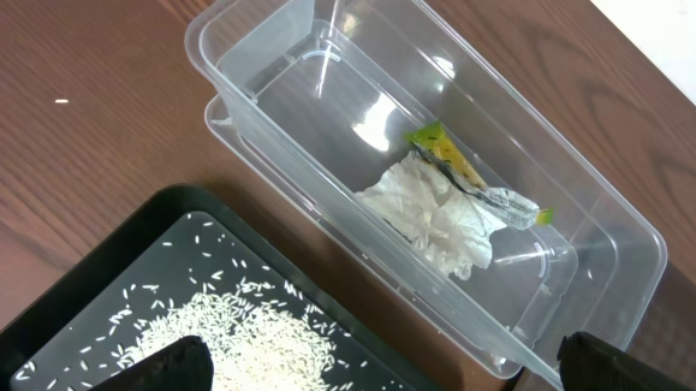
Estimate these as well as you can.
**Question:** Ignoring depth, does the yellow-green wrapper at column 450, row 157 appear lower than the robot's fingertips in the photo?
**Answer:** no

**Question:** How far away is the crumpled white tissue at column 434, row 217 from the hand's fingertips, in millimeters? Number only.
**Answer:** 207

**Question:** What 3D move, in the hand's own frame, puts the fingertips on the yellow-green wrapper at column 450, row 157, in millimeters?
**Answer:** right: 55, down: 23, forward: 235

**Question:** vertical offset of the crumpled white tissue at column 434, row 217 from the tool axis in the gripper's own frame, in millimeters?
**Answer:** down: 58

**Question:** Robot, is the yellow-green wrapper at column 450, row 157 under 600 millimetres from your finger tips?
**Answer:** yes

